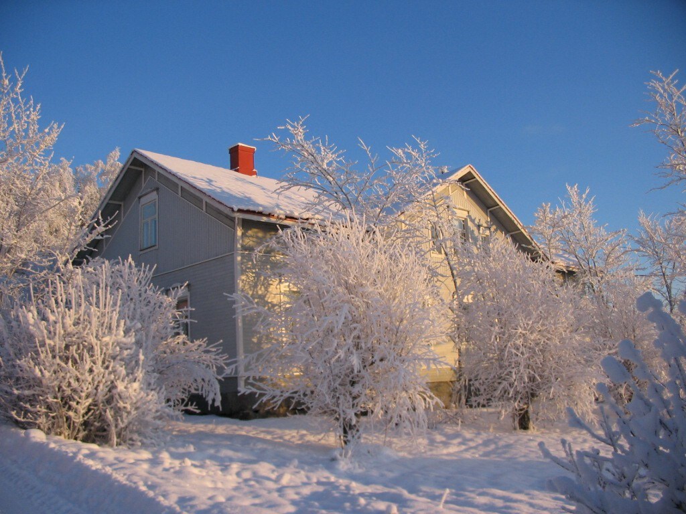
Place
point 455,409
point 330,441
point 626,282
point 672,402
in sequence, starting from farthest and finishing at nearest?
point 626,282 → point 455,409 → point 330,441 → point 672,402

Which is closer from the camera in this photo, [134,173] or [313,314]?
[313,314]

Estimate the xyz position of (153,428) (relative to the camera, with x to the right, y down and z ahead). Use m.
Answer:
(-2.79, 2.53, 8.04)

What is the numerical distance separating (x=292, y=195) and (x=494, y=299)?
7403 mm

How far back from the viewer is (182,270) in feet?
45.9

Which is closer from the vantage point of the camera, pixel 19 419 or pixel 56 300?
pixel 19 419

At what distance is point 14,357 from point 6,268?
520 cm

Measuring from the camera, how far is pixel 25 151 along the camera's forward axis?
12719mm

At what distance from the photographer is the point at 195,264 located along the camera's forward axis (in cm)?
1353

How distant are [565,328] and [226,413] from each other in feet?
24.0

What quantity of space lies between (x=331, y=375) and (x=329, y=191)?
6463 mm

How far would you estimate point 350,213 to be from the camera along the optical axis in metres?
12.5

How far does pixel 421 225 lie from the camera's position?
13344 mm

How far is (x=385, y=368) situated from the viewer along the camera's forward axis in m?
7.55

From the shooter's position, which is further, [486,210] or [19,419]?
[486,210]

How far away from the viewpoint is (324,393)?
24.6 feet

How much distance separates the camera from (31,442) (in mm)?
7066

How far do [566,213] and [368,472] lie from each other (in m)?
16.9

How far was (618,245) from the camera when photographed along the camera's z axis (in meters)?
20.4

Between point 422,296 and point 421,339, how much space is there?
27.3 inches

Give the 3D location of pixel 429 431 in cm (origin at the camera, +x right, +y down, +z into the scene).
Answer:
(161, 326, 1018)

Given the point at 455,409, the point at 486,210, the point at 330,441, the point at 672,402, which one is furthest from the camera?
the point at 486,210

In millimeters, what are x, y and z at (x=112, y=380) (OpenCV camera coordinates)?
(-3225, 1727, 7625)
